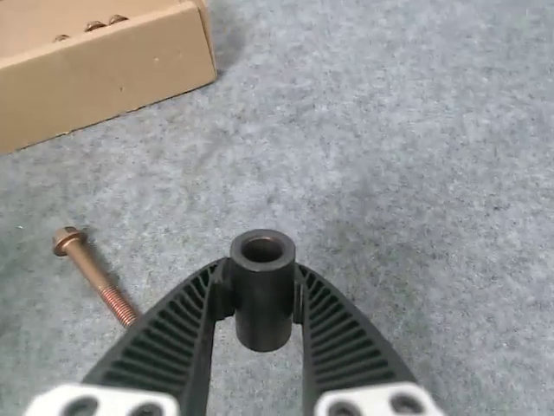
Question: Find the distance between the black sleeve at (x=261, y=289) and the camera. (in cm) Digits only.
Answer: 11.3

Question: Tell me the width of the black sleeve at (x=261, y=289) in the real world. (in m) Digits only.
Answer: 0.021

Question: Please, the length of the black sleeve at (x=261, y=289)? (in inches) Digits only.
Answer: 1.6

